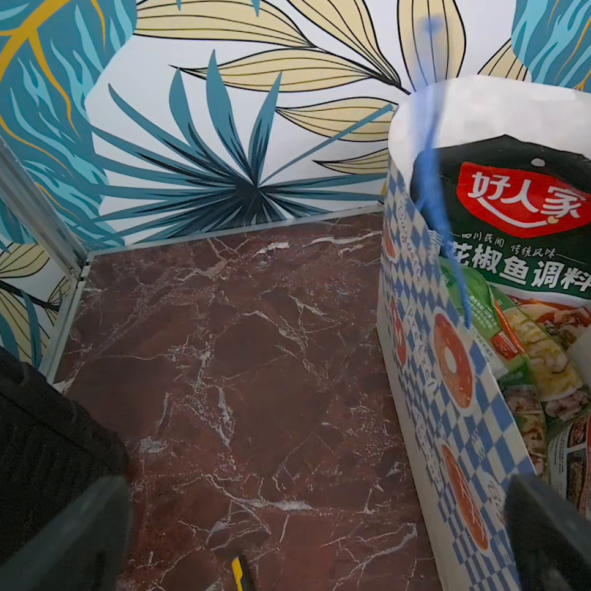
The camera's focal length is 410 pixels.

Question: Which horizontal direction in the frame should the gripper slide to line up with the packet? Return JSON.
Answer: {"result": "right"}

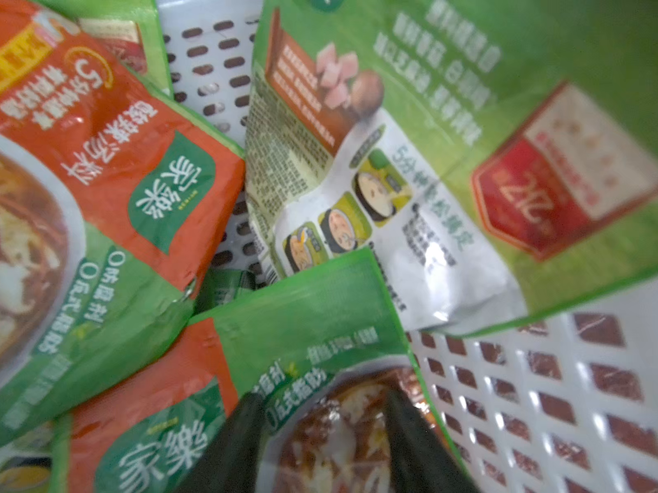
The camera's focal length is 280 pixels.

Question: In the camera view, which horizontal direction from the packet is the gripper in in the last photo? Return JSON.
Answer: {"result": "right"}

